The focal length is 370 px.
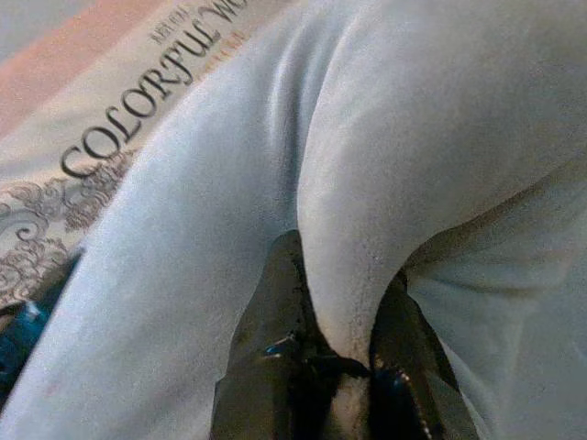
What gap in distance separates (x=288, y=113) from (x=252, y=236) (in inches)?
1.43

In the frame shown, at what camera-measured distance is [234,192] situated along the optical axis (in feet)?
0.329

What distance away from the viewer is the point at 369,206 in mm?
63

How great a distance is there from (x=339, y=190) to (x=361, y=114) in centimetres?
1.7

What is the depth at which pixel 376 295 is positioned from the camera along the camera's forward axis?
0.206 feet

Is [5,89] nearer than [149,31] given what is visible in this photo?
Yes

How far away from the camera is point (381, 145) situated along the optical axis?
6.5cm

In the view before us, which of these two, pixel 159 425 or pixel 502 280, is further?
pixel 502 280

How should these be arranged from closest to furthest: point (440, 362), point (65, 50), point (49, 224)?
point (440, 362), point (49, 224), point (65, 50)

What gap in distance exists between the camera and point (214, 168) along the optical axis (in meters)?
0.102

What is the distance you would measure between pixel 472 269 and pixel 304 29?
8.6 cm

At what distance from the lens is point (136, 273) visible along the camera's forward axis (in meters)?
0.096

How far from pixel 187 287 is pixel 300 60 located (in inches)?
2.81

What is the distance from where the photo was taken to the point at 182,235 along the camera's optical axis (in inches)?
3.86

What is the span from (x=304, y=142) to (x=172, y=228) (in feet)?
0.138

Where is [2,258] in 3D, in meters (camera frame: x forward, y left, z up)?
(0.478, 0.378, -0.055)

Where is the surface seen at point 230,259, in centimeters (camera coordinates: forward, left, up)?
(9.7, 1.6, -1.2)

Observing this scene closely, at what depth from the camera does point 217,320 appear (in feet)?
0.300

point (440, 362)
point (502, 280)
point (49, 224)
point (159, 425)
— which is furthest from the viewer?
point (49, 224)

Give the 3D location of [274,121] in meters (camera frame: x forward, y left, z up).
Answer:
(0.105, 0.005, 0.027)

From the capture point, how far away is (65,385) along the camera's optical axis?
9.0 centimetres

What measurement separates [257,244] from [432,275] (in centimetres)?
4.9

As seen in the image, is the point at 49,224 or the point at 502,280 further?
the point at 49,224
